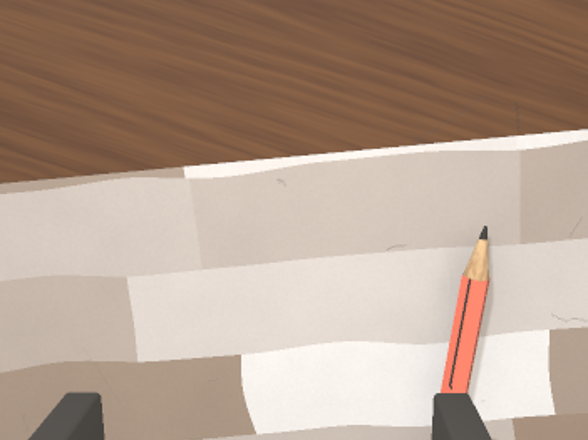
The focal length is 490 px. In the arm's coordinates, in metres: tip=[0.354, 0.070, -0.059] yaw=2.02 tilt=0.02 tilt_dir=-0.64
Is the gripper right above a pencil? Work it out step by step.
Pencil: pixel (463, 340)
Spot straight below the gripper: (279, 359)
Gap right in the image ≈ 0.046 m
Gap up in the image ≈ 0.010 m
Image right, in the arm's axes = (cos(yaw), sin(yaw)) = (cos(2.02), sin(2.02)) = (-0.434, 0.901)
Image up, in the arm's axes = (-sin(yaw), cos(yaw)) = (-0.901, -0.434)
Move = gap right * image right + gap up * image up = 0.046 * (-0.434, 0.901) + 0.010 * (-0.901, -0.434) = (-0.029, 0.037) m
Target = tip + move = (0.354, 0.070) + (-0.029, 0.037) = (0.325, 0.107) m
Length of the move = sqrt((-0.029)^2 + 0.037^2) = 0.047 m
Lined up (within 0.02 m)? 0.047 >= 0.02, so no
